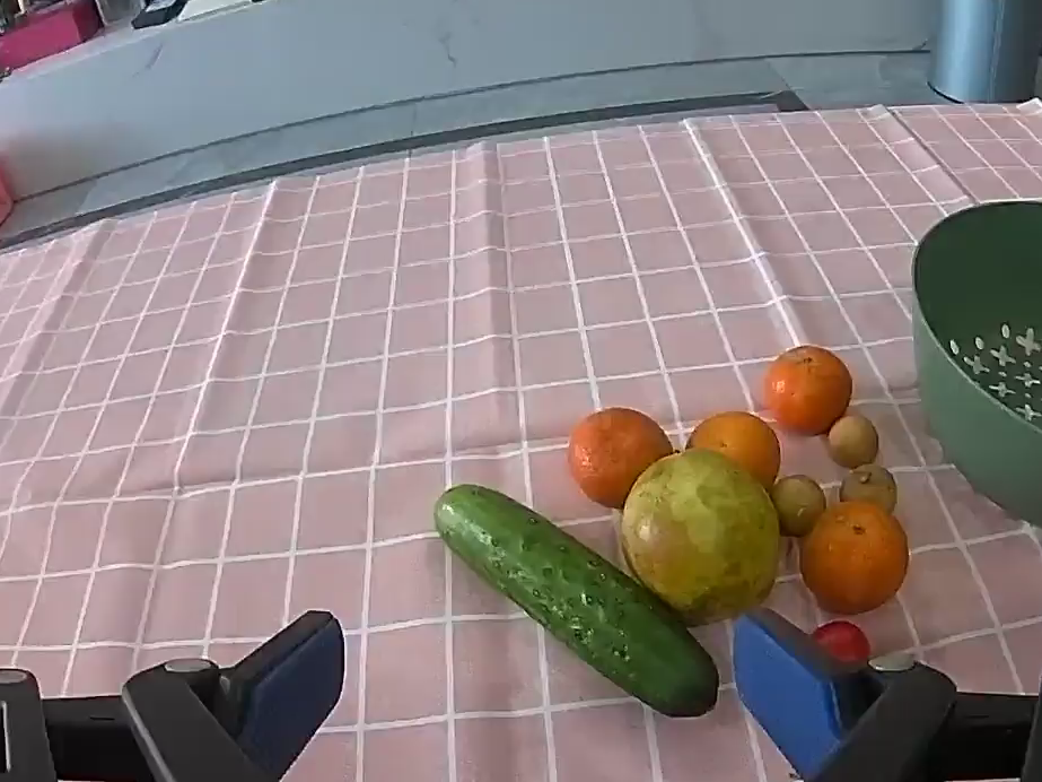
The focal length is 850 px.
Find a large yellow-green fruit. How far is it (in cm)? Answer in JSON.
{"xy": [700, 536], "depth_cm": 30.7}
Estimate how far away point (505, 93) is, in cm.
173.8
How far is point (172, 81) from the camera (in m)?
1.654
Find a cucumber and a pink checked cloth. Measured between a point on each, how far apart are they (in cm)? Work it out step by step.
Cucumber: pixel (574, 598), depth ≈ 31.8 cm
Pink checked cloth: pixel (308, 349), depth ≈ 50.5 cm
Difference in the image plane ≈ 19.0 cm
Depth difference = 50.5 - 31.8 = 18.7 cm
Straight-line distance = √(difference in the image plane² + depth difference²) = √(19.0² + 18.7²) = 26.7 cm
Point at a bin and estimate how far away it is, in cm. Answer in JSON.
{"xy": [991, 5], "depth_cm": 133.8}
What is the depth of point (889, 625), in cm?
32.6
